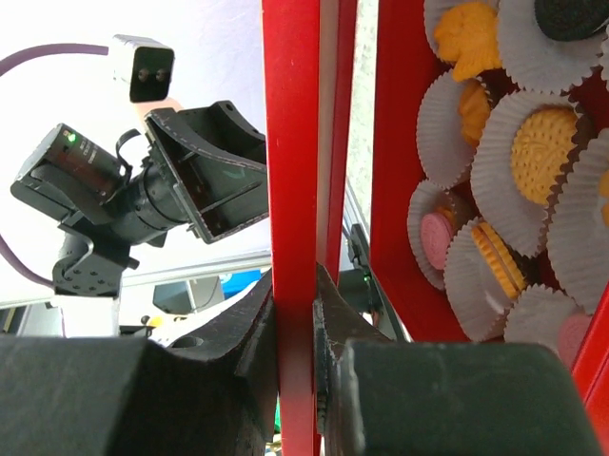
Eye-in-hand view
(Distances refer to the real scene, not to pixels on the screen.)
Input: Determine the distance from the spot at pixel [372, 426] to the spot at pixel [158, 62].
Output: About 31.3 cm.
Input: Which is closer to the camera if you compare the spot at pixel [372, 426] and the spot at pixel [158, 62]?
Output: The spot at pixel [372, 426].
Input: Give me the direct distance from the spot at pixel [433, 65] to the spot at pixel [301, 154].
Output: About 21.1 cm.
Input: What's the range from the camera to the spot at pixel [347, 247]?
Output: About 59.4 cm.
